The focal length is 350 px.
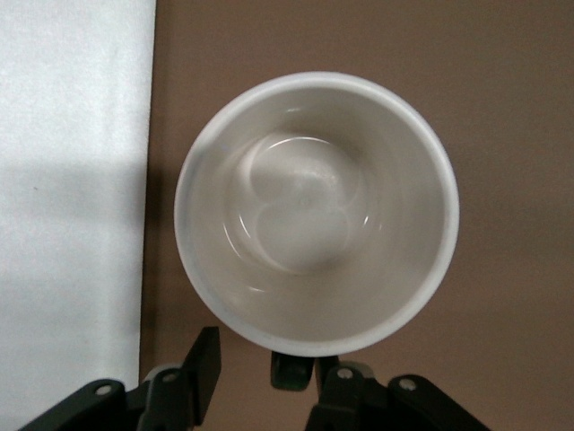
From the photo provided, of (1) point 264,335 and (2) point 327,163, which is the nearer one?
(1) point 264,335

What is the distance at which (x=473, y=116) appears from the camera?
196 millimetres

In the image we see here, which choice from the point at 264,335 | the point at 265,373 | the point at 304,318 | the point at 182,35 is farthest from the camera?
the point at 265,373

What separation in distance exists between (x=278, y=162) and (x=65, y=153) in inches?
4.77

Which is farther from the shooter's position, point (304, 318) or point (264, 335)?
point (304, 318)

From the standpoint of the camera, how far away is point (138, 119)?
194mm

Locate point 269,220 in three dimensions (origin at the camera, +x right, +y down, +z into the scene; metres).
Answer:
(-0.011, 0.002, 0.196)

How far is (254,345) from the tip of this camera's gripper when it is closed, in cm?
5.1

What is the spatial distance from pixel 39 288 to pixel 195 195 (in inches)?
6.01

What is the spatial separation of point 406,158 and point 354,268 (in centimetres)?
7.0

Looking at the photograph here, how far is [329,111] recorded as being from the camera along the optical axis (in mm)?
151

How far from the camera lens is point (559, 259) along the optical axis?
0.675 feet

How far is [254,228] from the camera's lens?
0.196 m

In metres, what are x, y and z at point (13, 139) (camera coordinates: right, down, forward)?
(-0.156, -0.044, 0.194)

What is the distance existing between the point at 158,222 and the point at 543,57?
0.237m

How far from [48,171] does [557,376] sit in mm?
329

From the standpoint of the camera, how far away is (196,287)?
112 millimetres

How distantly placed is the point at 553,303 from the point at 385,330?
0.519 feet

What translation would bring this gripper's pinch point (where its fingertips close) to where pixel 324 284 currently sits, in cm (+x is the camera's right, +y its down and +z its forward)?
(2.9, -2.4, 1.9)

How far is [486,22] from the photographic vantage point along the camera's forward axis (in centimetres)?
19.0

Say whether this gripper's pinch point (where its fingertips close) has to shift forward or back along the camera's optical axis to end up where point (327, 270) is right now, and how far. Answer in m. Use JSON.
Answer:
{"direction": "forward", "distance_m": 0.036}

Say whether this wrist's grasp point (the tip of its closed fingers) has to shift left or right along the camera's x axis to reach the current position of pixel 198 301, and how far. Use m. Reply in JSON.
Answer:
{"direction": "left", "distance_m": 0.043}

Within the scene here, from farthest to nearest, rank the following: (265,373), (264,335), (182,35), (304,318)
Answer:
(265,373), (182,35), (304,318), (264,335)

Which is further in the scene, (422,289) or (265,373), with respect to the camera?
(265,373)

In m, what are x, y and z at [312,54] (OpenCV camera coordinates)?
(0.013, -0.090, 0.191)

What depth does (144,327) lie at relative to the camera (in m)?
0.209

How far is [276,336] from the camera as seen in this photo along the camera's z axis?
11.6cm
